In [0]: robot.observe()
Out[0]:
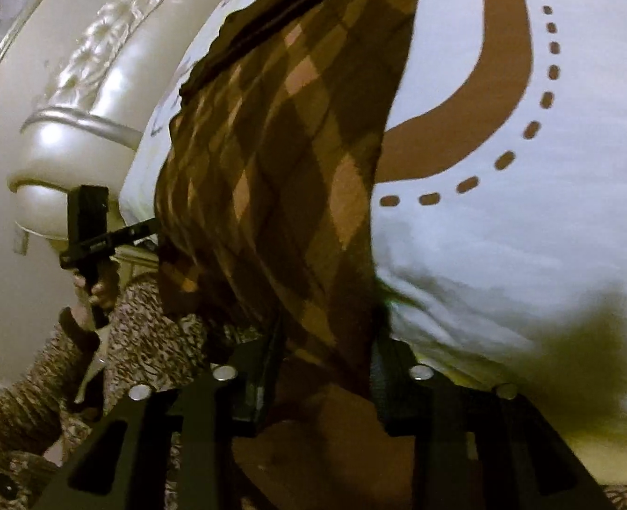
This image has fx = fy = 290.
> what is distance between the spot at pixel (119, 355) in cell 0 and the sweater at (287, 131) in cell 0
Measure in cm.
Around 33.4 centimeters.
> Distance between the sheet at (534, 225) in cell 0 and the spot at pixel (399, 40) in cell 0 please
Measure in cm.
Around 9.4 centimeters.
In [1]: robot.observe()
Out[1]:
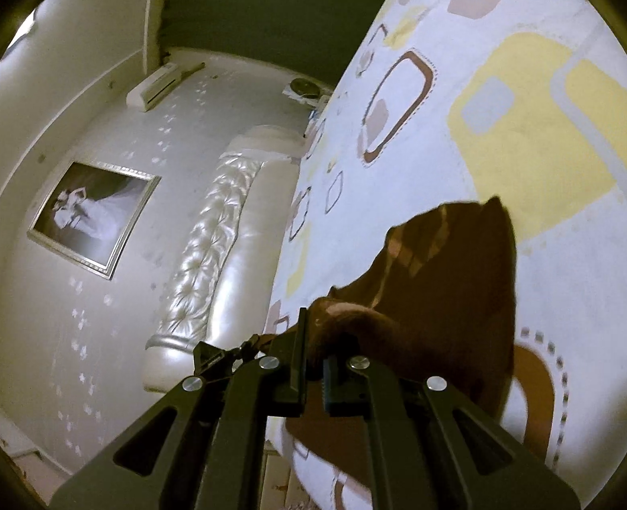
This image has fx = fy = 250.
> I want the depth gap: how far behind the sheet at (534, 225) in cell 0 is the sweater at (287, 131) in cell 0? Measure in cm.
Around 7.3 centimeters.
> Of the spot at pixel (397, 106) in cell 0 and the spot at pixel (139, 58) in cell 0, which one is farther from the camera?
The spot at pixel (139, 58) in cell 0.
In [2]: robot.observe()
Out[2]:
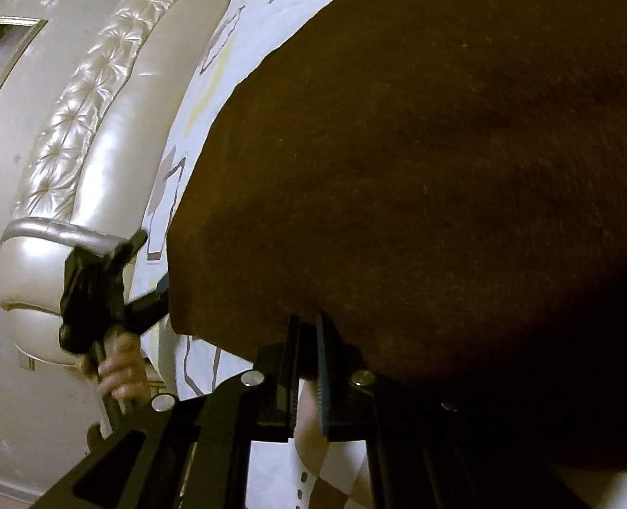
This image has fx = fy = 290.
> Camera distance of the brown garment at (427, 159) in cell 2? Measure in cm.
Around 8.8 centimeters.
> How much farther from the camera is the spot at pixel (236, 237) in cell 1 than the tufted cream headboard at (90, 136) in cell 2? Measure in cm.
57.3 centimeters.
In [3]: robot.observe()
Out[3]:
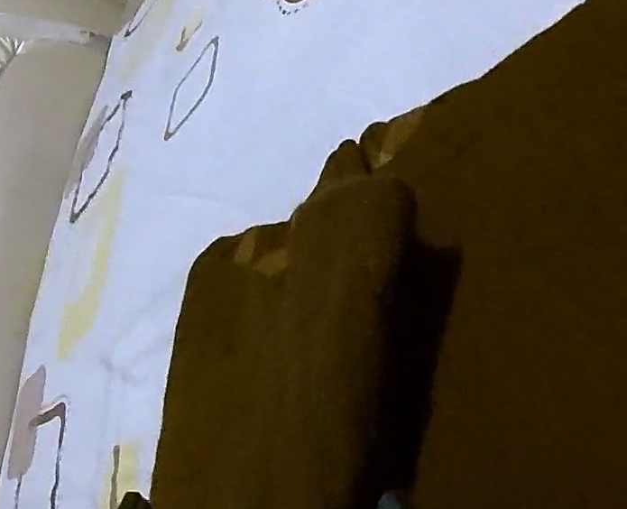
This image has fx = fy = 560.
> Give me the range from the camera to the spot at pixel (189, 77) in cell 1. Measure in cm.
Around 208.3 centimeters.
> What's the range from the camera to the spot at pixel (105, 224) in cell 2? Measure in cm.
Around 69.8 centimeters.
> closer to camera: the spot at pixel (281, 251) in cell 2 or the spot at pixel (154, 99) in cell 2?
The spot at pixel (281, 251) in cell 2.
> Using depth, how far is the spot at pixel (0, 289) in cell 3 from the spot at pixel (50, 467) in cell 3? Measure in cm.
Around 53.4 centimeters.
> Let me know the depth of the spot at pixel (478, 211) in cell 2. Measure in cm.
Around 7.4 centimeters.
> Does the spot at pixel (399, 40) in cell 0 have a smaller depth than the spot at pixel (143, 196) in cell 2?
Yep.
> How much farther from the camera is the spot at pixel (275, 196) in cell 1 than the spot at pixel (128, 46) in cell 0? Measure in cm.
67.6 centimeters.
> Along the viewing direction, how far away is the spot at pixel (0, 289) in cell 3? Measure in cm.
Around 96.6 centimeters.
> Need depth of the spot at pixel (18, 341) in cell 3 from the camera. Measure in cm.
Around 93.9 centimeters.
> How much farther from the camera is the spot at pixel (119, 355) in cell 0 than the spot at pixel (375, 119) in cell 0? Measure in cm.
Around 19.1 centimeters.
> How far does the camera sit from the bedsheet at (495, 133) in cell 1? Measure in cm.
Around 15.5 centimeters.
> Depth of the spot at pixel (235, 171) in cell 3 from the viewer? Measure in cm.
Around 37.5 centimeters.
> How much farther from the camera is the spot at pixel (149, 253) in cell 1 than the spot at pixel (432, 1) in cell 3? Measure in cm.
107.6 centimeters.
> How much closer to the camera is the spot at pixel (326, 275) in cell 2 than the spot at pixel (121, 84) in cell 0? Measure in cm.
62.2 centimeters.
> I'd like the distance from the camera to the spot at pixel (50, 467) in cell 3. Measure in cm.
Around 56.9 centimeters.
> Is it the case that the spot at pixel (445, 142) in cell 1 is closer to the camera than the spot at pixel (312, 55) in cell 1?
Yep.
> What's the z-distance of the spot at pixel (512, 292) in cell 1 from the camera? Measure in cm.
Around 11.7 centimeters.
